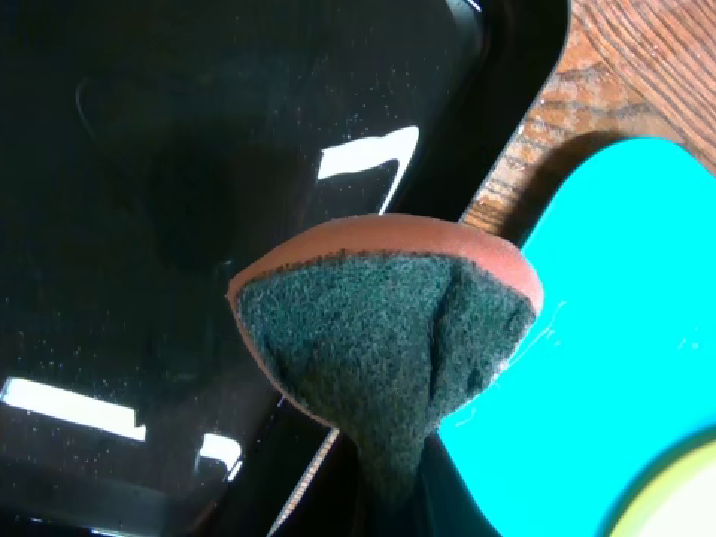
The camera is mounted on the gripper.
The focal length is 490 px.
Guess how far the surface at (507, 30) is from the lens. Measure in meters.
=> 0.173 metres.
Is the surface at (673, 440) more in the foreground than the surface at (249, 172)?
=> No.
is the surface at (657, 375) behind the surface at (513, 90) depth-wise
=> Yes.
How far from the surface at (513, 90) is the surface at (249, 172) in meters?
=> 0.097 metres.
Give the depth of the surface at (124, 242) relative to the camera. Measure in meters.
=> 0.172 metres.
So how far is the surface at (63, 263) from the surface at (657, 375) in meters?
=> 0.289 metres.
